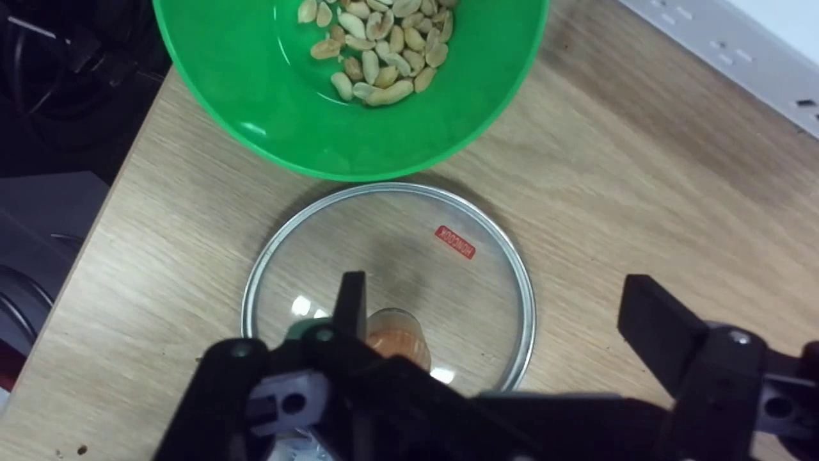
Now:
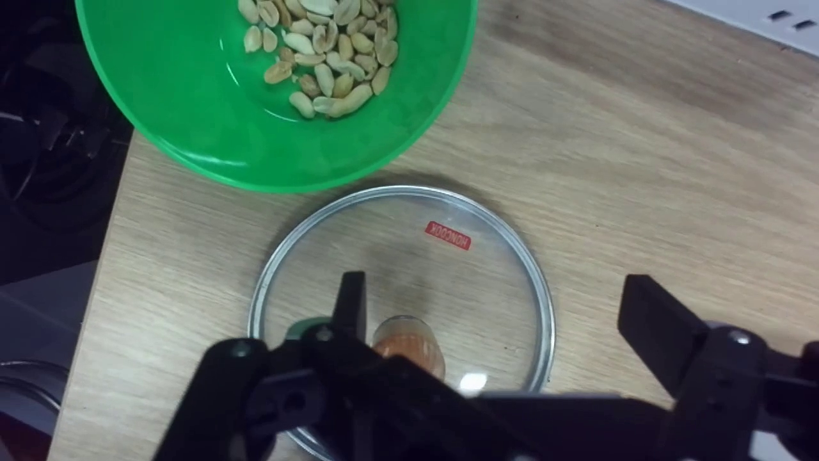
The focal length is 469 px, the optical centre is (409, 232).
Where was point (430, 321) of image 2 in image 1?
[420, 317]
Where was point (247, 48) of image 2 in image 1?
[300, 18]
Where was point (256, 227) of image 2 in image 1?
[271, 194]
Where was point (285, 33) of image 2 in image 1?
[341, 12]
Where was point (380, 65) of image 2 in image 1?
[426, 65]
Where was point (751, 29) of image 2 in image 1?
[776, 108]
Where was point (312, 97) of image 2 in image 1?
[354, 81]
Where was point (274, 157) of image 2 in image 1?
[309, 136]
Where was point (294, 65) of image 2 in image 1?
[343, 46]
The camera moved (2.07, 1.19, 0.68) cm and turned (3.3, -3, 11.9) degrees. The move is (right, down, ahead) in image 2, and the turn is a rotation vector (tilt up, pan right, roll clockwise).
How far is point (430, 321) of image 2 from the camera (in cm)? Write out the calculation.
Match in image 1: (420, 317)
Lens distortion: small
With the camera's turn undone = (420, 317) rotated by (-3.3, 3, -11.9) degrees = (465, 339)
Disparity in x = 465 − 430 = 35 px
Pixels from centre = 465 − 409 = 56 px
Depth = (focal length × move right − pixels from centre × move ahead) ÷ disparity = (469 × 2.07 − 56 × 0.68) ÷ 35 = (970.83 − 38.08) ÷ 35 = 932.75 ÷ 35 = 26.6 cm
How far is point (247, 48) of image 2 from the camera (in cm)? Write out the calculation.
Match in image 1: (300, 18)
Lens distortion: small
With the camera's turn undone = (300, 18) rotated by (-3.3, 3, -11.9) degrees = (290, 75)
Disparity in x = 290 − 247 = 43 px
Pixels from centre = 290 − 409 = -119 px
Depth = (focal length × move right − pixels from centre × move ahead) ÷ disparity = (469 × 2.07 − (-119) × 0.68) ÷ 43 = (970.83 − (-80.92)) ÷ 43 = 1051.75 ÷ 43 = 24.5 cm
